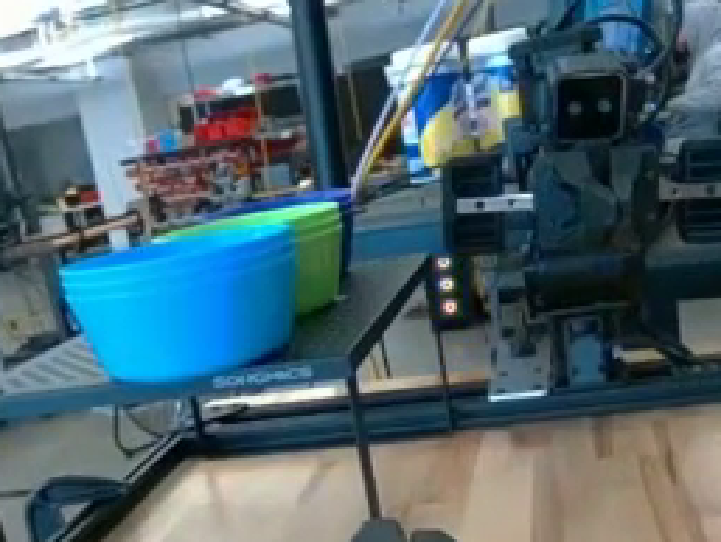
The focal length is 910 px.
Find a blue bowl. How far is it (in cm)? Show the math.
Pixel: (180, 304)
Opposite edges: (85, 330), (292, 288)
Size in the image = √((292 − 85)² + (330 − 288)²) = 211 px
True size ≈ 10.7 cm
Depth = focal length × true size ÷ size in the image = 910 × 10.7 ÷ 211 = 46.1 cm
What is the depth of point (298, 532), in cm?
54.6
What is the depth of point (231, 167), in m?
4.351
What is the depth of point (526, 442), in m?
0.593
